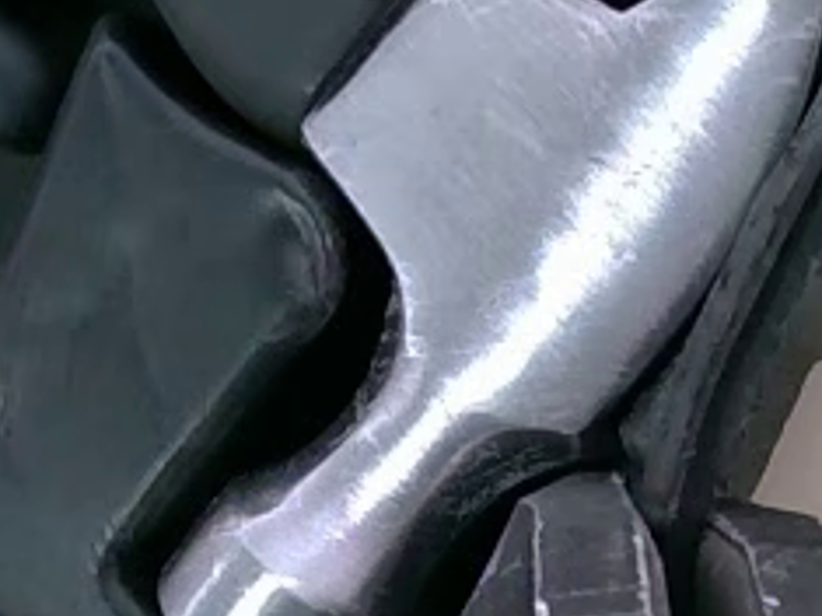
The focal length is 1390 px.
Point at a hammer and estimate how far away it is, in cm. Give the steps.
Position in the image: (582, 215)
Endpoints: (373, 50), (698, 300)
Size in the image = sqrt((698 - 373)^2 + (300 - 50)^2) = 410 px
True size: about 3.2 cm
Depth = focal length * true size / size in the image = 1390 * 3.2 / 410 = 10.8 cm
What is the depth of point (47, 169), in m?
0.12
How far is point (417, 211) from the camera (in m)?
0.11
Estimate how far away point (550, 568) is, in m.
0.09
